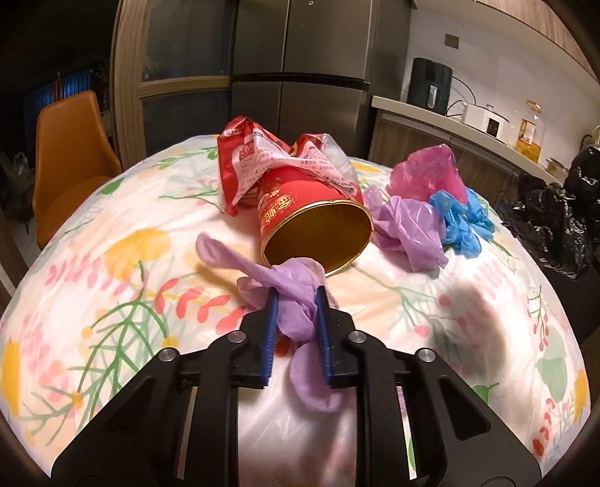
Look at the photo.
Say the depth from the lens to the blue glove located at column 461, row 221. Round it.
approximately 20 centimeters

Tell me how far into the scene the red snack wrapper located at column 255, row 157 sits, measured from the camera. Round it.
approximately 16 centimeters

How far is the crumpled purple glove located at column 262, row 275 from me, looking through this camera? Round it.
approximately 11 centimeters

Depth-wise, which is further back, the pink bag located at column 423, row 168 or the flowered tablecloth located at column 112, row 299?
the pink bag

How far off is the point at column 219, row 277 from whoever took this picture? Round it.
approximately 15 centimeters

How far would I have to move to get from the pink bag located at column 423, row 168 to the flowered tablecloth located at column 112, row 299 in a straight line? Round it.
approximately 33 centimeters

